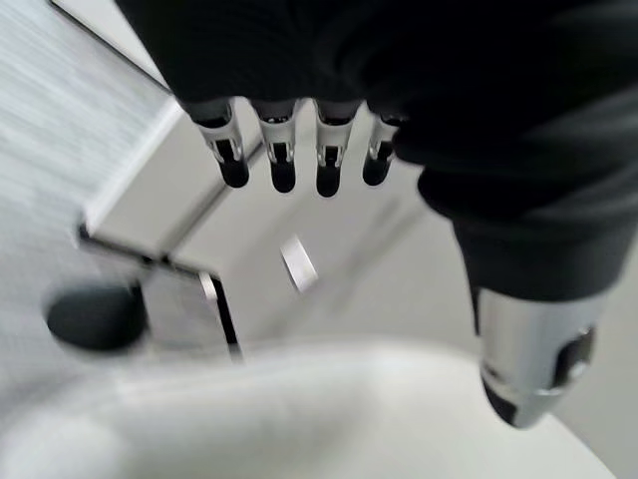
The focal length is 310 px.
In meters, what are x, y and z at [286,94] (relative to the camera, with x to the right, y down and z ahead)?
(-0.010, -0.042, 0.081)

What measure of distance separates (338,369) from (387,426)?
0.237 ft

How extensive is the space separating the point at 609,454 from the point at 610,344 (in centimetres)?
17.2

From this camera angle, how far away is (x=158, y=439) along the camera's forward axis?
20.8cm

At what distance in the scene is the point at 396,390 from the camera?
32.8cm

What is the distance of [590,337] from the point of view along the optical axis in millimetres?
74

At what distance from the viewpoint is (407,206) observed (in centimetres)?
88.1

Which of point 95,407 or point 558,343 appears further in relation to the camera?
point 95,407

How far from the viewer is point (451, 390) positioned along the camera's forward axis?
375 mm

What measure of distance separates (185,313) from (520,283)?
42.54 inches

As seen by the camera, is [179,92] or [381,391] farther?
[381,391]

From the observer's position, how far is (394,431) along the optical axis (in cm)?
30.7

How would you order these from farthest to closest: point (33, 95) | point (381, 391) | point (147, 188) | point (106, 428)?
1. point (33, 95)
2. point (147, 188)
3. point (381, 391)
4. point (106, 428)

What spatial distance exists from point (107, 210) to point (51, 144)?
50.5cm

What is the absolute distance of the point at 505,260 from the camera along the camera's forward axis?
65 millimetres

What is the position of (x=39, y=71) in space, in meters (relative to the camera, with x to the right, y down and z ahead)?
(-1.255, -0.814, 1.350)

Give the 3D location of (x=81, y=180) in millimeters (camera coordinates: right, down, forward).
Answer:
(-848, -267, 1085)

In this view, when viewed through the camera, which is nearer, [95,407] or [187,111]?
[187,111]

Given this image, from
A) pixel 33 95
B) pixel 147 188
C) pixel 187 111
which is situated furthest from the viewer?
pixel 33 95

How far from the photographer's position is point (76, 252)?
34.12 inches

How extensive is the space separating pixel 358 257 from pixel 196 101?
84.1 centimetres

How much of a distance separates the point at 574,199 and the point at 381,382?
305 mm

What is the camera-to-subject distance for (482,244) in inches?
2.63
